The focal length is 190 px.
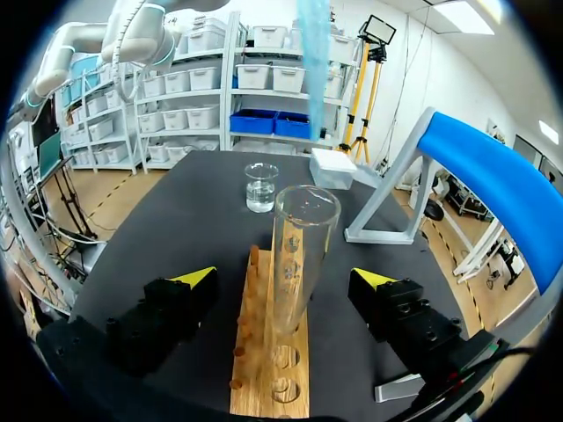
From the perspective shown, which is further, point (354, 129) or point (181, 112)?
point (354, 129)

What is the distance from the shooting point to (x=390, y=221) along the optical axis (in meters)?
0.39

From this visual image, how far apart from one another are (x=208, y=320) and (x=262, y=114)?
85.55 inches

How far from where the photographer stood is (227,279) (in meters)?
0.24

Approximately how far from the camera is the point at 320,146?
2.13m

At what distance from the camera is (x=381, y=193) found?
0.903ft

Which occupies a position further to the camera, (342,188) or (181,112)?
(181,112)

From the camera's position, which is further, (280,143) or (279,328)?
(280,143)

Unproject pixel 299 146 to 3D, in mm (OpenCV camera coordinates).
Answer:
(170, -705, 2142)

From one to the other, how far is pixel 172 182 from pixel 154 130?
183.6 cm

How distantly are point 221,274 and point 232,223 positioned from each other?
11.4 centimetres

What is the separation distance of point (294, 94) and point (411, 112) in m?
1.77

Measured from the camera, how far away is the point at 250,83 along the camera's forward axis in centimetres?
135.8

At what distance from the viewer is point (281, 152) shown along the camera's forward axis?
1944 mm

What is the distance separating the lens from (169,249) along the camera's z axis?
0.878 ft

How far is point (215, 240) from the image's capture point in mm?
301

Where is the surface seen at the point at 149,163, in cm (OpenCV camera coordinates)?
(-176.6, -54.8, 189.0)

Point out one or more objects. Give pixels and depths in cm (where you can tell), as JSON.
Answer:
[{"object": "beaker", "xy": [261, 186]}, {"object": "test tube", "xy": [299, 263]}, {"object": "white box", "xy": [332, 167], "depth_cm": 45.0}]
